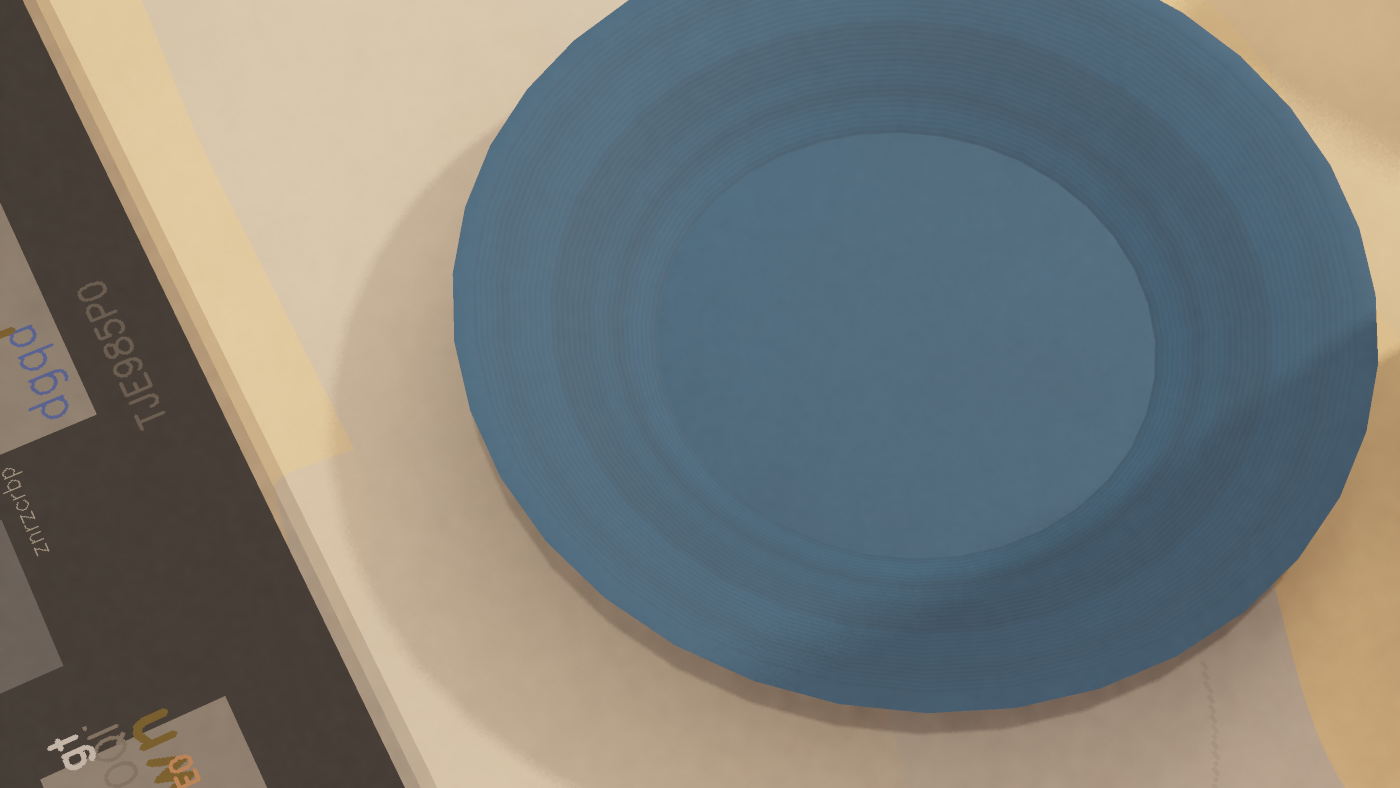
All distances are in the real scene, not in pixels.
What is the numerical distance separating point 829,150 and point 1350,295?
3.47 inches

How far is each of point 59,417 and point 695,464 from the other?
0.884 metres

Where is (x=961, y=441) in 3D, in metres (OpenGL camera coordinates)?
(0.041, -0.007, -0.383)

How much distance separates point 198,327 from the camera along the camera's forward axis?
15.68 inches

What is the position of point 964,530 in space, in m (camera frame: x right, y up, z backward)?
(0.040, -0.021, -0.375)

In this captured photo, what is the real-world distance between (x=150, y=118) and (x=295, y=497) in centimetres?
7.8

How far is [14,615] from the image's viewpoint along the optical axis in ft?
3.781

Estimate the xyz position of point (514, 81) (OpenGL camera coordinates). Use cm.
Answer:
(-3.2, 5.3, -42.2)

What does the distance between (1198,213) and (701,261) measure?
8.0 centimetres

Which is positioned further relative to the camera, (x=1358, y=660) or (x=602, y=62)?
(x=602, y=62)

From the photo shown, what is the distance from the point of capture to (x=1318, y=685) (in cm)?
36.8

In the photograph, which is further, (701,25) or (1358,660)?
(701,25)

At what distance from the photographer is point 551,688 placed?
36.6 cm

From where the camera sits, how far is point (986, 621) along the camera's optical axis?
1.177ft

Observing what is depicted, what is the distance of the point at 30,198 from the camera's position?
127.1 cm

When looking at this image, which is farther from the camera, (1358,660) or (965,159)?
(965,159)

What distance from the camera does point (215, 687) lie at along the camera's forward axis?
3.726 feet

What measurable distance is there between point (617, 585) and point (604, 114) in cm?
8.7

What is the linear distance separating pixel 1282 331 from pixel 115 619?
0.859 metres

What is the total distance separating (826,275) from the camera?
398 mm

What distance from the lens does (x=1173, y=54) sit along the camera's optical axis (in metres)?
0.405
